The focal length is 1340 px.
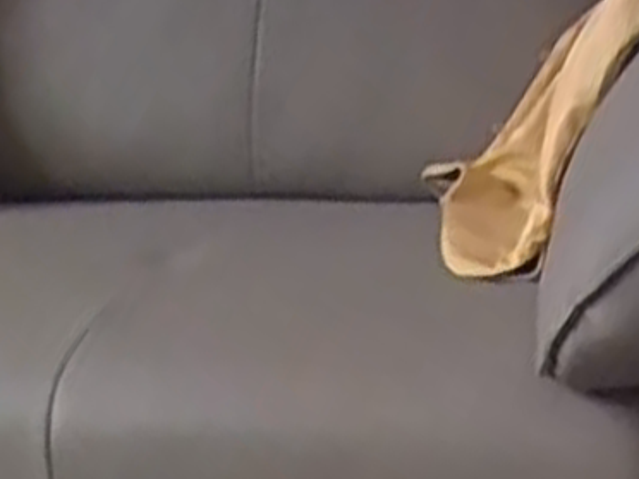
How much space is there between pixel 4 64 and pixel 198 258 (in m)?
0.340

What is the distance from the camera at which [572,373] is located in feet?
2.735

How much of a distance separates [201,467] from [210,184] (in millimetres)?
588

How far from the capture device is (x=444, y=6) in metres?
1.243

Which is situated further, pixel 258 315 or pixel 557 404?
pixel 258 315

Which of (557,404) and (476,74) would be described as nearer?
(557,404)

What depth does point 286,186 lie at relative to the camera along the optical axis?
1.410 m

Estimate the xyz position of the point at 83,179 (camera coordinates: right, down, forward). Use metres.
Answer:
(-0.258, -0.066, 1.447)

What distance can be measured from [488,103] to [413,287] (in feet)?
0.628

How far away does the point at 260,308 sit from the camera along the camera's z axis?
1266 millimetres

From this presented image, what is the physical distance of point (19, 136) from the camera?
4.724ft

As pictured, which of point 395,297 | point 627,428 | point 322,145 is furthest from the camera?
point 322,145

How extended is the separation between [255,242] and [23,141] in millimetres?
339

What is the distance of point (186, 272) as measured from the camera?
127.1 centimetres

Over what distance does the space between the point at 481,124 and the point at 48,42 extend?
461mm

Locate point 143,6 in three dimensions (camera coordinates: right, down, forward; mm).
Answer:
(-180, -239, 1356)

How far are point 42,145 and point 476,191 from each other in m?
0.481

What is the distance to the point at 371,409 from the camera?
120.9 cm

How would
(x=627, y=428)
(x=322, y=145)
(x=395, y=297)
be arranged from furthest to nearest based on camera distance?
(x=322, y=145)
(x=395, y=297)
(x=627, y=428)

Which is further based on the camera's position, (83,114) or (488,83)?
(83,114)

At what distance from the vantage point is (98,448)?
879 mm

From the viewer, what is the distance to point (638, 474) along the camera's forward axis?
85.3cm

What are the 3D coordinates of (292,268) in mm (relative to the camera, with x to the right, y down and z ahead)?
(-25, 27, 1259)
